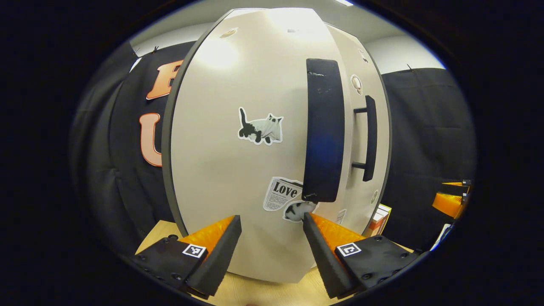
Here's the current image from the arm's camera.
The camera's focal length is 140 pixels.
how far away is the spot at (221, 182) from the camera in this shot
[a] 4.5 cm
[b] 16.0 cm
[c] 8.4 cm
[b] 16.0 cm
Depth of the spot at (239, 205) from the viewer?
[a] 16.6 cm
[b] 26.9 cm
[a] 16.6 cm
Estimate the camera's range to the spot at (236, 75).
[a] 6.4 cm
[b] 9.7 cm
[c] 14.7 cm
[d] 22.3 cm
[c] 14.7 cm
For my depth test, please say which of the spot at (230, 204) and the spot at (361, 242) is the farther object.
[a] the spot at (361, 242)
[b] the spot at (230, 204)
[b] the spot at (230, 204)
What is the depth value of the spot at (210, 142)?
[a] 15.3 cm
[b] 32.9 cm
[a] 15.3 cm
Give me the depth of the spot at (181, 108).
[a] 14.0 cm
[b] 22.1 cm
[a] 14.0 cm
